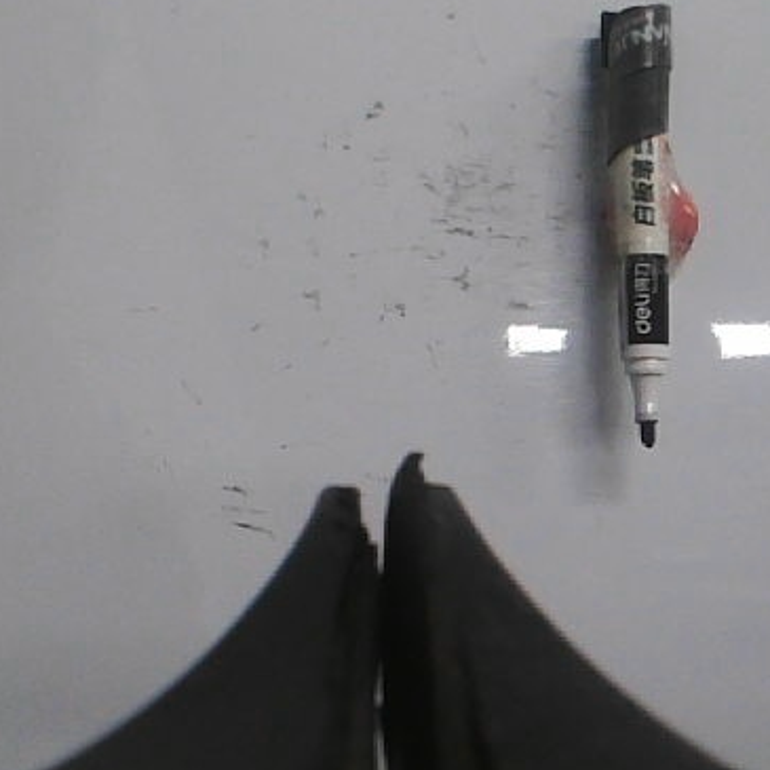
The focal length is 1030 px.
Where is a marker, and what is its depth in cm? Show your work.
Location: (636, 34)
Edge pixels: (635, 7), (646, 446)
Apparent span = √((646 − 635)² + (446 − 7)²) = 439 px
Real span ≈ 13.8 cm
Depth = focal length × real span / apparent span = 1030 × 13.8 / 439 = 32.4 cm
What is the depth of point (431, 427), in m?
0.354
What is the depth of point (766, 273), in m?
0.349
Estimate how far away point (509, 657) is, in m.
0.081
